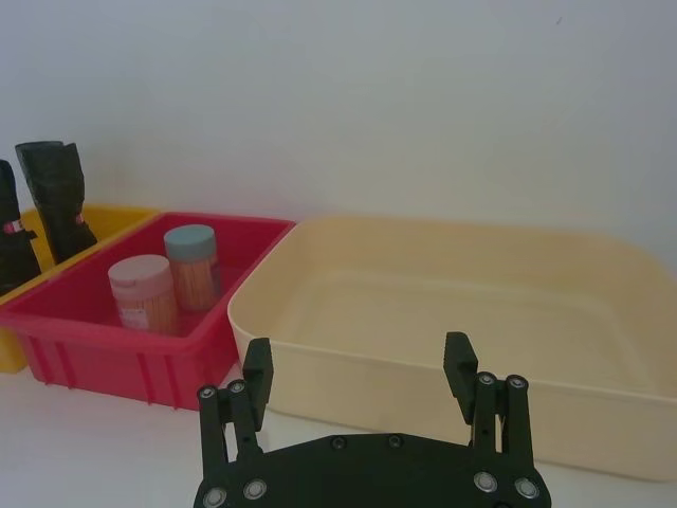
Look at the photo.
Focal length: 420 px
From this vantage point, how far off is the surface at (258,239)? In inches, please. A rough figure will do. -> 20
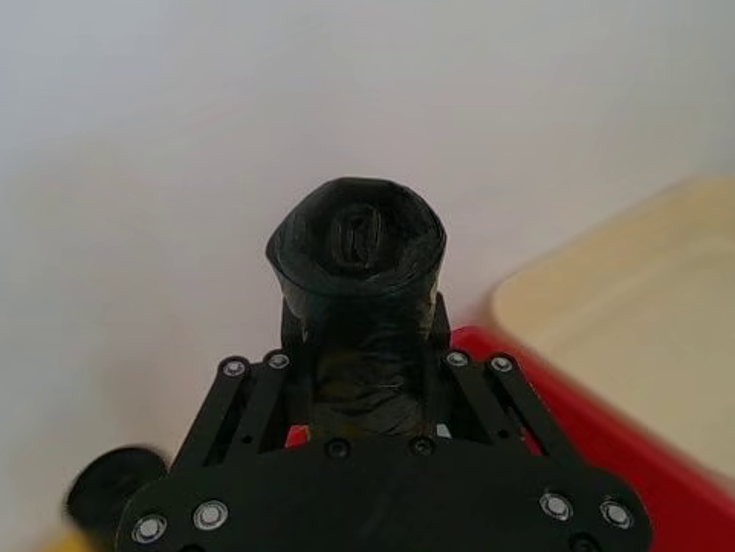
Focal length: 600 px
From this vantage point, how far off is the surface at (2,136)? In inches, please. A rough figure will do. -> 10
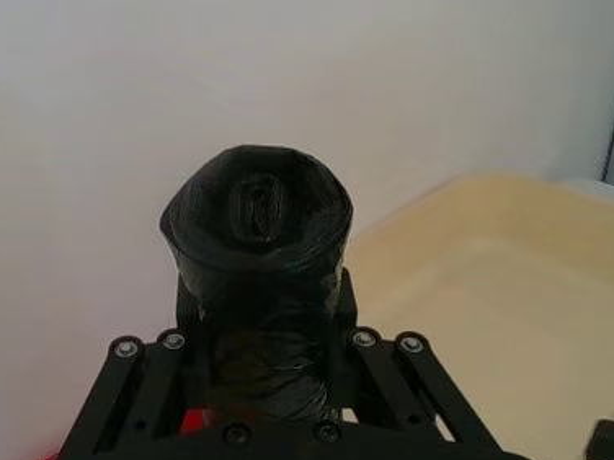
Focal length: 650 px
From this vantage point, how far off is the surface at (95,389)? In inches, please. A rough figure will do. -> 6
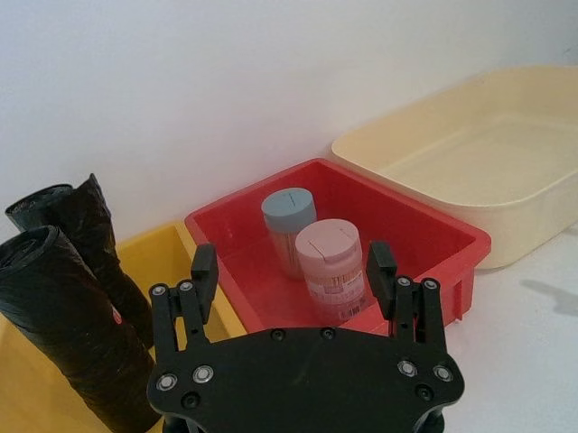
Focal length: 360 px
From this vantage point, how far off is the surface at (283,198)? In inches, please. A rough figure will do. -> 14
